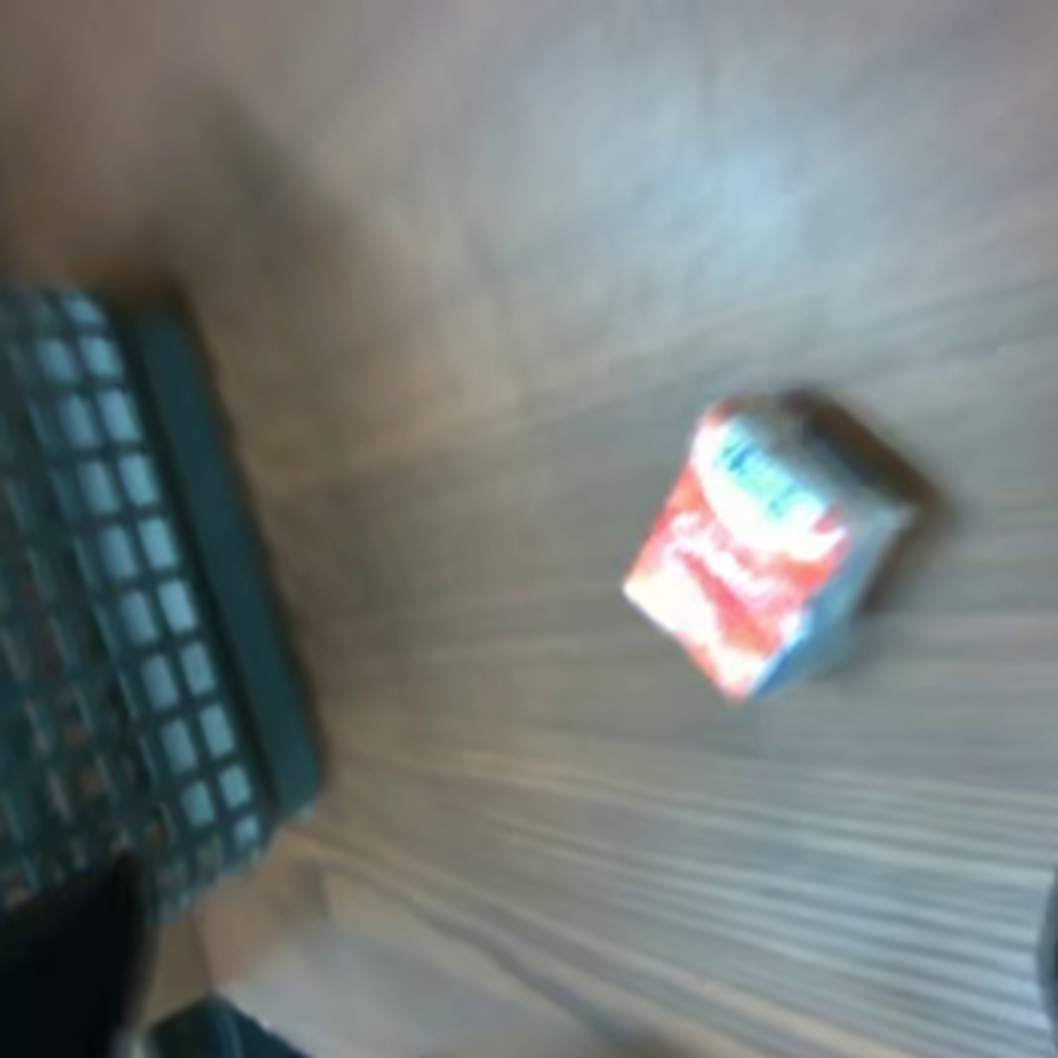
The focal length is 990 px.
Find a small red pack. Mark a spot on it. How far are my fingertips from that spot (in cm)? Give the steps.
Where the fingertips would meet: at (596, 907), depth ≈ 9.5 cm
Small red pack: at (779, 527), depth ≈ 25.3 cm
Forward = object depth − fingertip depth = 25.3 − 9.5 = 15.8 cm
Right of the fingertips ≈ 4.7 cm
Down from the fingertips ≈ -3.9 cm
Total distance = √(forward² + right² + down²) = √(15.8² + 4.7² + (-3.9)²) = 16.9 cm
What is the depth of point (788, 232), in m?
0.262
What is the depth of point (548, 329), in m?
0.342
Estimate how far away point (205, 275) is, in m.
0.530
